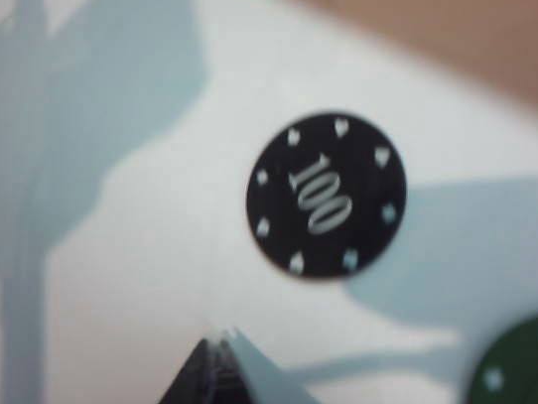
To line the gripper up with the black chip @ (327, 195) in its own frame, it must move 2.2 cm up.
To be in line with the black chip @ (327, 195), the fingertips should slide 2.5 cm right.
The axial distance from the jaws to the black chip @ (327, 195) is 2.3 cm.
